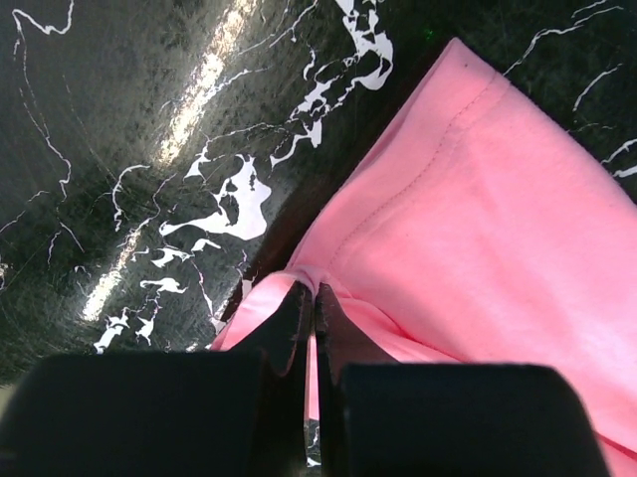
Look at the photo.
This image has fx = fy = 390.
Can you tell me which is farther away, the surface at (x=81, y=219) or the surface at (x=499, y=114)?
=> The surface at (x=81, y=219) sits farther back.
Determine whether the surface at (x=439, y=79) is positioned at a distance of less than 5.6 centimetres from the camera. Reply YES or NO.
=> NO
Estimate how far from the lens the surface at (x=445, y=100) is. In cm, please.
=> 12.6 centimetres, roughly.
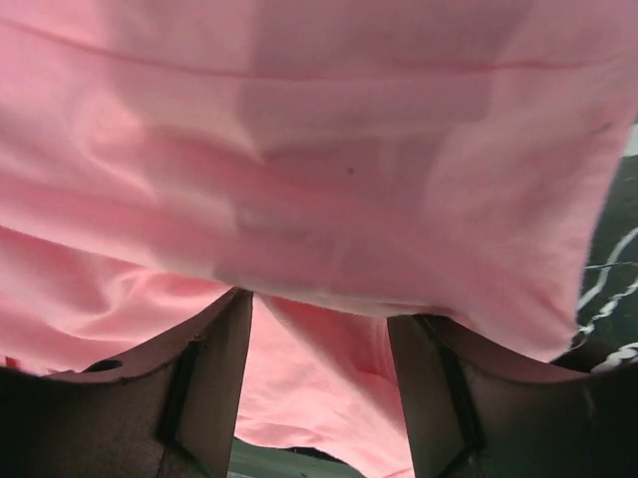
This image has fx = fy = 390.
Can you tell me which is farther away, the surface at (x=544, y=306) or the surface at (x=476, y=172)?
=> The surface at (x=544, y=306) sits farther back.
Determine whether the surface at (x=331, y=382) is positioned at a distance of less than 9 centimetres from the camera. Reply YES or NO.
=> NO
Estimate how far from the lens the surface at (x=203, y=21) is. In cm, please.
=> 9.0 centimetres, roughly.
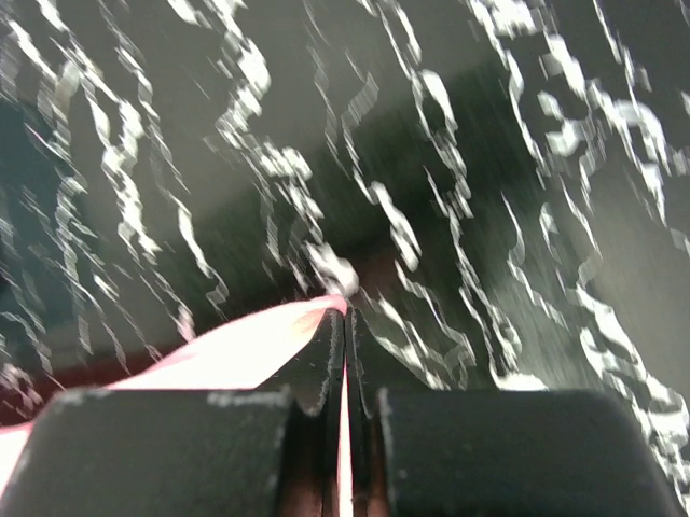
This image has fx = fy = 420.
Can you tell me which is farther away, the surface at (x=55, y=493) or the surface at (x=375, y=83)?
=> The surface at (x=375, y=83) sits farther back.
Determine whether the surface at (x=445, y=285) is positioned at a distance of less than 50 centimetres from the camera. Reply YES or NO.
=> YES
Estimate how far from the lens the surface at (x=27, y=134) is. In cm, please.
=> 34.0 centimetres, roughly.
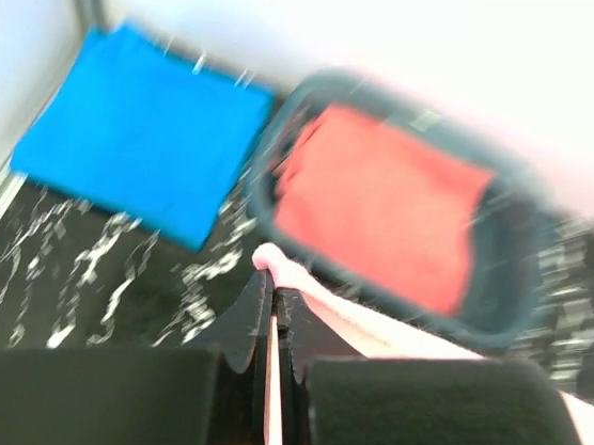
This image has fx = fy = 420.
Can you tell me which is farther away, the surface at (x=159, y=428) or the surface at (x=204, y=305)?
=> The surface at (x=204, y=305) sits farther back.
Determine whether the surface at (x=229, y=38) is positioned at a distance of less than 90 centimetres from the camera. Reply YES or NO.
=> YES
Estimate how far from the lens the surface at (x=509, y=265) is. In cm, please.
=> 54.4 centimetres, roughly.
